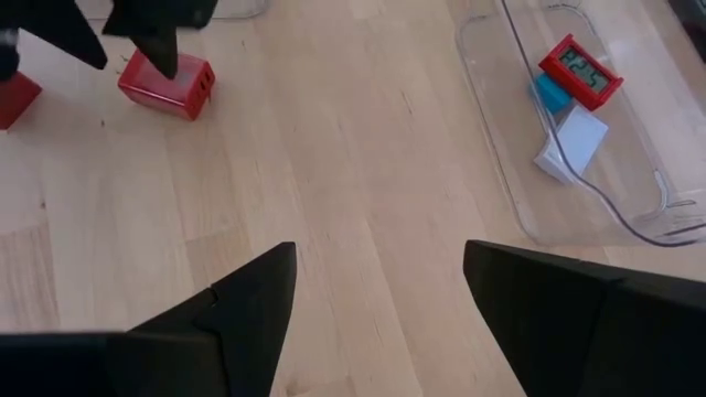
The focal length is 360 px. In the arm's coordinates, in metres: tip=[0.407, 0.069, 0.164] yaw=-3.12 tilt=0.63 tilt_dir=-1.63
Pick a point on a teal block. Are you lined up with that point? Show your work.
Teal block: pixel (548, 90)
Spot straight below the gripper: (352, 282)
Gap right in the image ≈ 0.176 m
Gap up in the image ≈ 0.167 m
Image right, in the arm's axes = (cos(yaw), sin(yaw)) = (cos(-3.12), sin(-3.12)) = (-1.000, -0.022)
Image up, in the arm's axes = (-sin(yaw), cos(yaw)) = (0.022, -1.000)
Move = gap right · image right + gap up · image up = 0.176 · (-1.000, -0.022) + 0.167 · (0.022, -1.000) = (-0.172, -0.171) m
New position = tip + move = (0.407, 0.069) + (-0.172, -0.171) = (0.235, -0.102) m
Distance to move = √((-0.172)² + (-0.171)²) = 0.243 m
Lined up (within 0.02 m)? 0.243 ≥ 0.02, so no
